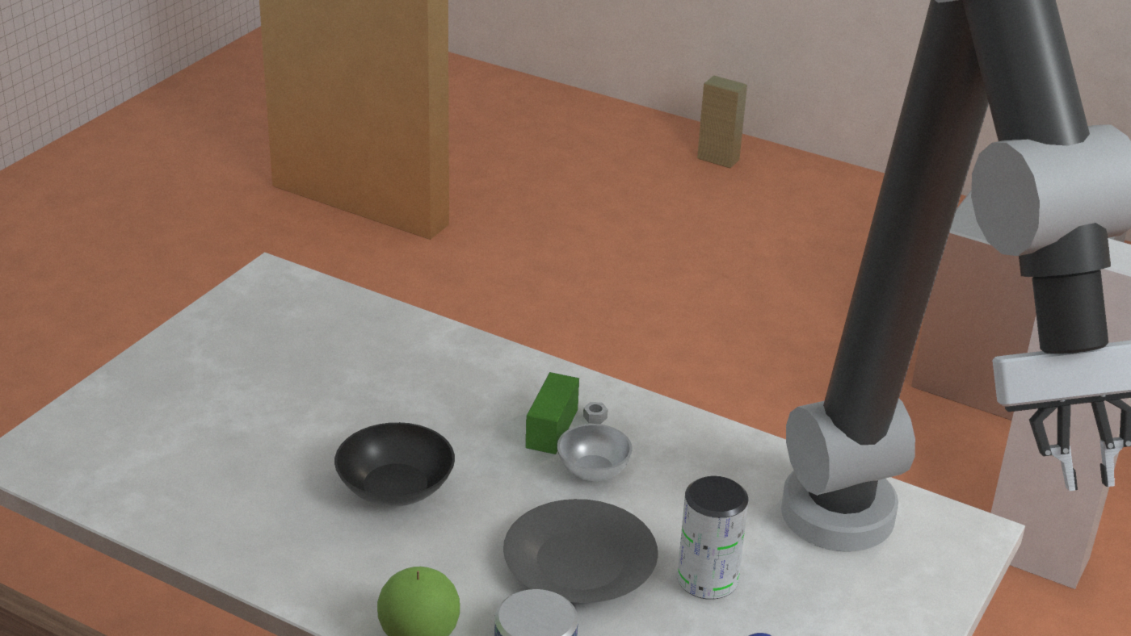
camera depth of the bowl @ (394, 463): 2.0 meters
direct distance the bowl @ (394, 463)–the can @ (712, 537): 0.4 meters
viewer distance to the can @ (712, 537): 1.7 meters
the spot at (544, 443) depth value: 2.0 meters
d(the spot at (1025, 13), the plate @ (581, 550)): 0.8 meters
